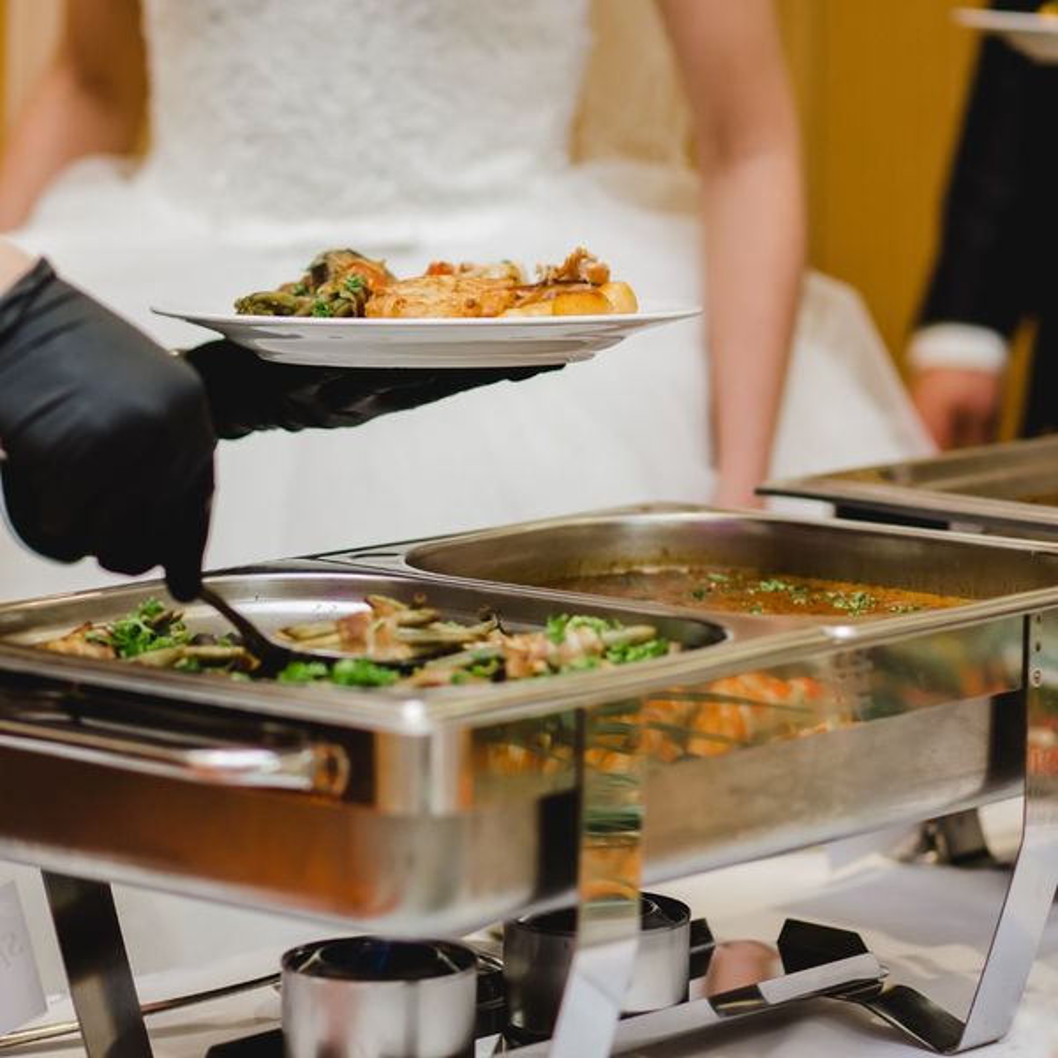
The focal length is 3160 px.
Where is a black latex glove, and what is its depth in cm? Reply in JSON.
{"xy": [321, 390], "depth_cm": 155.5}
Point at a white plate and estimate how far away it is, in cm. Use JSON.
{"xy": [429, 339], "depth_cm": 144.2}
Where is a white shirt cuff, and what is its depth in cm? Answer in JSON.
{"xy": [958, 348], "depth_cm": 275.5}
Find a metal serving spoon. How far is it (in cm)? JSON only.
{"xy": [260, 639], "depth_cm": 137.0}
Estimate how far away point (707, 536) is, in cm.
168.7
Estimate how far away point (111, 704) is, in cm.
128.8
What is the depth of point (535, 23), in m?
2.24
